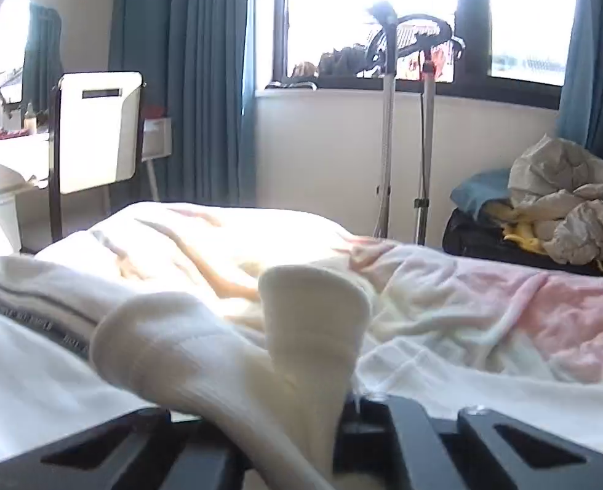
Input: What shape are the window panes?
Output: Rectangular
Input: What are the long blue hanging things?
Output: Curtains
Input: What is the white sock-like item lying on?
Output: The bed
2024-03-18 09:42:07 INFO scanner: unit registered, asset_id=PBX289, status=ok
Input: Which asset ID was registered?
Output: The registered asset ID was PBX289.
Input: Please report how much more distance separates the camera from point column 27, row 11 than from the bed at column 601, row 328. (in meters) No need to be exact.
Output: 0.9 metres
